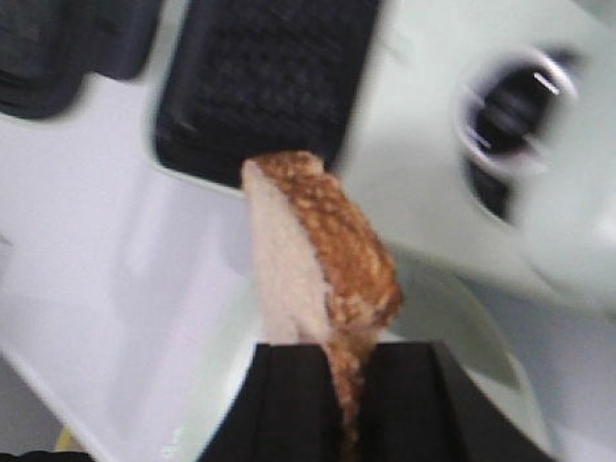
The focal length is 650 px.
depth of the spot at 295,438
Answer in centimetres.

9.0 cm

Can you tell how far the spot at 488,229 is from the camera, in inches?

7.1 in

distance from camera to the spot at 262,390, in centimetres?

10.1 cm

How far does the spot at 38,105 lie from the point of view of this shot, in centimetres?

30.6 cm

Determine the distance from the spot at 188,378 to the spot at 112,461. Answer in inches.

3.1 in

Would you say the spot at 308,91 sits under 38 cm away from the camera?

Yes

